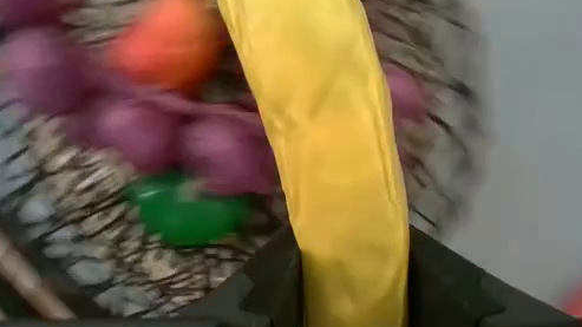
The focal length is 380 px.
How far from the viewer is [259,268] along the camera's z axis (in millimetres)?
76

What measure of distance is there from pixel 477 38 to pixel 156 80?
0.262 metres

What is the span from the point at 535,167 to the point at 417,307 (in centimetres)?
30.2

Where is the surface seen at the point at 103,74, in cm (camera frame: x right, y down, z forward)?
(-12.3, -5.8, 25.9)

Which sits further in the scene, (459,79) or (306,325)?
(459,79)

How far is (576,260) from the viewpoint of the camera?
1.050 ft

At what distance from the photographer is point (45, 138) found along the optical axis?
14.19 inches

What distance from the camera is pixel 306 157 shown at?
0.083m

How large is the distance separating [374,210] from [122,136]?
8.47 inches

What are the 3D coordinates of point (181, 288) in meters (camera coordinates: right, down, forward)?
(-0.098, 0.112, 0.345)

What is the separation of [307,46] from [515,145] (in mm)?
307

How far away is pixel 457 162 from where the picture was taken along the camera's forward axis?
12.87 inches

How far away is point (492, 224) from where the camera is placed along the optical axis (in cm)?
32.7

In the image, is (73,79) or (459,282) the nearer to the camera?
(459,282)

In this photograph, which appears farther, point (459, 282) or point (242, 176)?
point (242, 176)

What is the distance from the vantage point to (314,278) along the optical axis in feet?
0.277

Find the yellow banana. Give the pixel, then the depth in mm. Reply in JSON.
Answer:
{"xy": [329, 133], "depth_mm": 81}

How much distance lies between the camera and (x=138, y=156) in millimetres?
254
